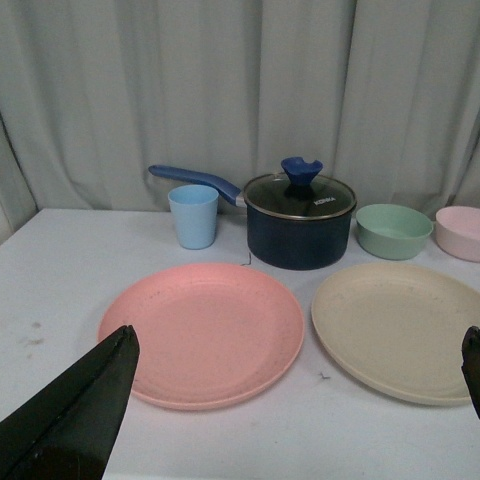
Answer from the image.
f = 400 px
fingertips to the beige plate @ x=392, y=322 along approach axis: 11.5 inches
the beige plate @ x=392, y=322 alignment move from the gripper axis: right 6.2 inches; down 9.9 inches
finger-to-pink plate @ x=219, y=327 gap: 14.9 inches
